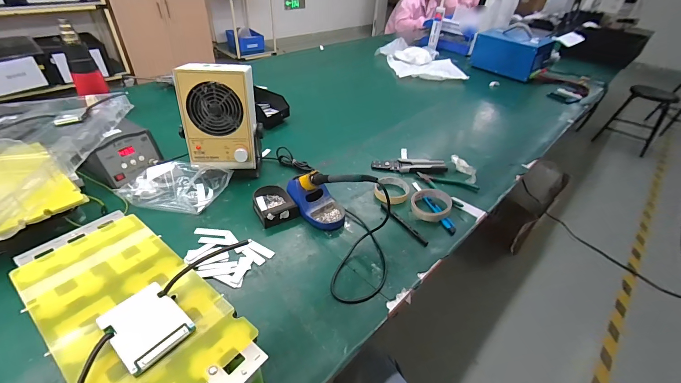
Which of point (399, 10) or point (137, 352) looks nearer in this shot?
point (137, 352)

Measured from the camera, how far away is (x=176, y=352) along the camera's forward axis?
0.300 metres

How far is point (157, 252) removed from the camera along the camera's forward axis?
1.292 feet

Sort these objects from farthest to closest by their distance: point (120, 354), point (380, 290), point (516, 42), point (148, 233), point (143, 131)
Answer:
1. point (516, 42)
2. point (143, 131)
3. point (380, 290)
4. point (148, 233)
5. point (120, 354)

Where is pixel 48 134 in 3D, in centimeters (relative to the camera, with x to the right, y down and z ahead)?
(-65.0, -12.7, 69.5)

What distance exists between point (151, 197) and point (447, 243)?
2.061 ft

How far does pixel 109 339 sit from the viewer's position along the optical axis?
0.297 metres

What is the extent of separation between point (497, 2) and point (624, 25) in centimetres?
113.4

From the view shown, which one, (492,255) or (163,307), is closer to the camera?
(163,307)

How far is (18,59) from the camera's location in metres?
1.984

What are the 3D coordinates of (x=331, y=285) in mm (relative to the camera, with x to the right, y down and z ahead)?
(-15, 161, 533)

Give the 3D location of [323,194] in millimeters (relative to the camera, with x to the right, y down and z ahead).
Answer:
(-38, 6, 674)

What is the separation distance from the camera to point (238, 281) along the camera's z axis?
52.3 cm

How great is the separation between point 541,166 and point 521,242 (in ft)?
1.138

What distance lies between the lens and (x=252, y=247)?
582 millimetres

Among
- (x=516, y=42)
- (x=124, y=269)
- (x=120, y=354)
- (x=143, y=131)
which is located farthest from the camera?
(x=516, y=42)

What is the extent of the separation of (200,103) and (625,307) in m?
1.830

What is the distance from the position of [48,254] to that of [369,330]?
1.420 feet

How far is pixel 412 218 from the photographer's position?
0.667 m

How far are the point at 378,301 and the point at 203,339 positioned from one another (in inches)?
11.31

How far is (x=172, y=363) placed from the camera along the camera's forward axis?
0.963 ft

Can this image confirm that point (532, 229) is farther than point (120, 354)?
Yes

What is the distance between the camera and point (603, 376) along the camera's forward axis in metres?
1.161
